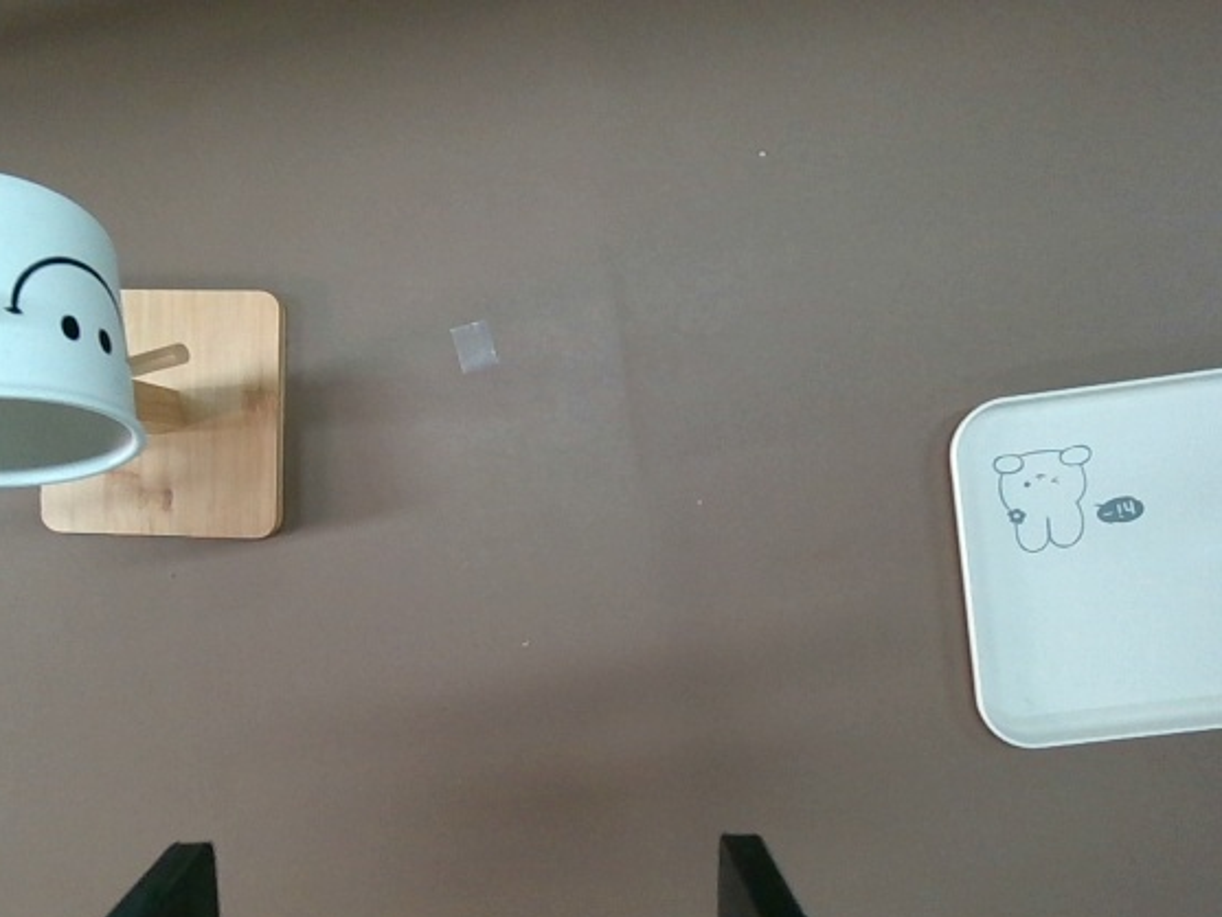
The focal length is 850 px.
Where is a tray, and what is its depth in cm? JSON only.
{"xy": [1087, 488], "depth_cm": 52.3}
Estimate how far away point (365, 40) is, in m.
0.54
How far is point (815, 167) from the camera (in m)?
0.53
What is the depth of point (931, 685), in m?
0.54
